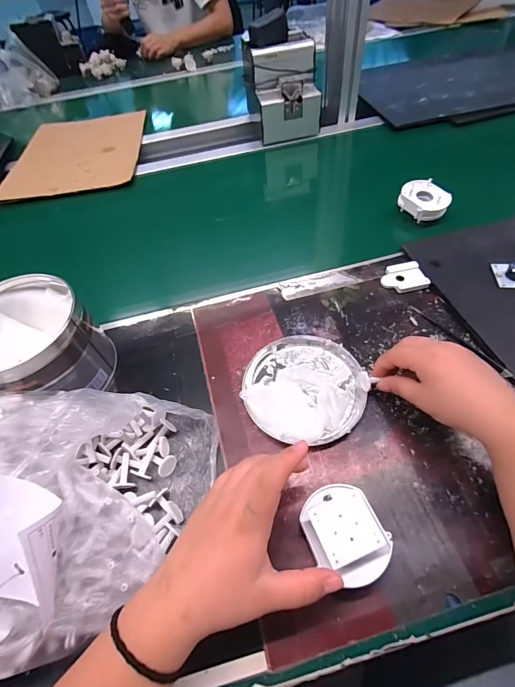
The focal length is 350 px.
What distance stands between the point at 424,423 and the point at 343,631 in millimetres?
191

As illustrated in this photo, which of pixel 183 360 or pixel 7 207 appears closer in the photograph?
pixel 183 360

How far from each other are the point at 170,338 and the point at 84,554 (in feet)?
0.79

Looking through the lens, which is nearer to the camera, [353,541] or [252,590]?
[252,590]

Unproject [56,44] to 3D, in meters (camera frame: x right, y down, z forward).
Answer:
(-0.656, -0.977, 1.128)

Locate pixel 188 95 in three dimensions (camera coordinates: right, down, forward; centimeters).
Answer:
(-29.9, -107.7, 150.2)

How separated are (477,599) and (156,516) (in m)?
0.27

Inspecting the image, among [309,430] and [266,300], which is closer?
[309,430]

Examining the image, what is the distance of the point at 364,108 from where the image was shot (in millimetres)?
795

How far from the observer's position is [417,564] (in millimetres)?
279

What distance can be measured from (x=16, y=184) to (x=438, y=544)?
918 mm

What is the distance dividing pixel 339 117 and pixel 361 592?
855mm

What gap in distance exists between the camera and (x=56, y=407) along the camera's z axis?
0.30 meters

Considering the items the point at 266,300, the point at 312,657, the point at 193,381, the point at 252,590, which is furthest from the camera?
the point at 266,300

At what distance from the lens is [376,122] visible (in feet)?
2.52

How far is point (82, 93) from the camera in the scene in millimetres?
1124

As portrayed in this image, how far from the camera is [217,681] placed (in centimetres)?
25.1

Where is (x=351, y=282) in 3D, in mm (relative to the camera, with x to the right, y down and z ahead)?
(127, -83, 468)

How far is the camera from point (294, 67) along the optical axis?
0.68 m

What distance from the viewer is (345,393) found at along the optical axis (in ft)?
1.22

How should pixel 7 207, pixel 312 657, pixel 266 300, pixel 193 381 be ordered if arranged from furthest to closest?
pixel 7 207, pixel 266 300, pixel 193 381, pixel 312 657

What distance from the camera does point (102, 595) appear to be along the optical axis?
0.26 meters

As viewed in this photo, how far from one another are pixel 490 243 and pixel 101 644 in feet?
1.98
